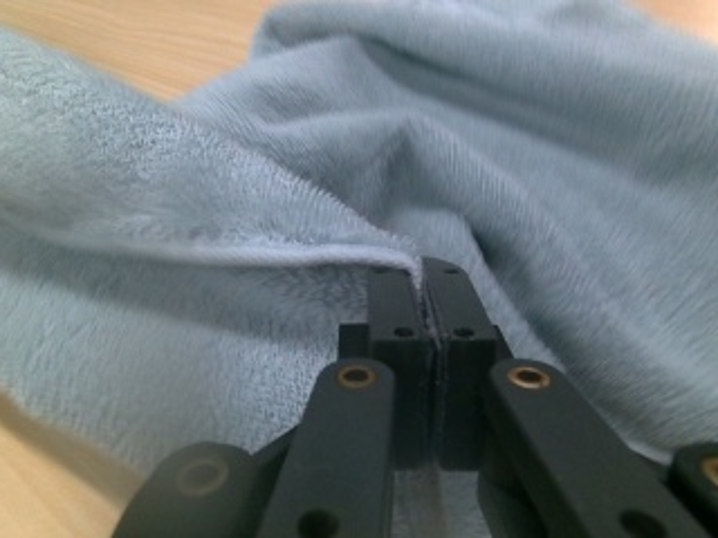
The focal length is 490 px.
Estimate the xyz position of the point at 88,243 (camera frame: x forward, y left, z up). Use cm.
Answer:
(14.8, 8.1, 0.8)

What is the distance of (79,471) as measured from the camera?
164 millimetres

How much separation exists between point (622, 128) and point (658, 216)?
0.116ft

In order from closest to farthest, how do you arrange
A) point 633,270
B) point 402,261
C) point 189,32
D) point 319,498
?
point 319,498, point 402,261, point 633,270, point 189,32

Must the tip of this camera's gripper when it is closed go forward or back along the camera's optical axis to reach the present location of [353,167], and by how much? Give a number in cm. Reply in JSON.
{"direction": "forward", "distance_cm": 5.7}

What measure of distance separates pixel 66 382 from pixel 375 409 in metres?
0.105

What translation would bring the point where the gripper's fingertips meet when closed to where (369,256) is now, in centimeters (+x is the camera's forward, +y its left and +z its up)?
(0.1, 0.9, 0.9)

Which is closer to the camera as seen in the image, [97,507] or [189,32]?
[97,507]

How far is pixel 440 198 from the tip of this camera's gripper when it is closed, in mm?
64

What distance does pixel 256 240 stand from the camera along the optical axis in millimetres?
131

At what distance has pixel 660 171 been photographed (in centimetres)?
16.9

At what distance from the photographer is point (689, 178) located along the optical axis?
165 mm

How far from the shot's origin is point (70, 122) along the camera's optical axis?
0.451 feet

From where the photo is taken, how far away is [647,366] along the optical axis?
0.121 m

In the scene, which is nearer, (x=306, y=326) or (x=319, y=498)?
(x=319, y=498)

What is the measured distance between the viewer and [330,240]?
0.407 ft

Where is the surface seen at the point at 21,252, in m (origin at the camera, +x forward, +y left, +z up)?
(0.164, 0.113, 0.006)

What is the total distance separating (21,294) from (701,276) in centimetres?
21.3

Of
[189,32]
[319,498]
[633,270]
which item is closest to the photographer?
[319,498]

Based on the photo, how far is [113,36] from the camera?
358 mm

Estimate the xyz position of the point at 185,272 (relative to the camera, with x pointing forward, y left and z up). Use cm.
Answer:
(13.9, 4.9, -0.1)

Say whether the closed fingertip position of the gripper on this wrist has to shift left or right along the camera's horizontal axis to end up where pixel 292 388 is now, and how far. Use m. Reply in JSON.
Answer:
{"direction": "left", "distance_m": 0.027}

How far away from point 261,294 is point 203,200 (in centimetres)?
3.2

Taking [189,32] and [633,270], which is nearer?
[633,270]

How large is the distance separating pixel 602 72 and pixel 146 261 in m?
0.169

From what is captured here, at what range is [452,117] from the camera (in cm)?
20.5
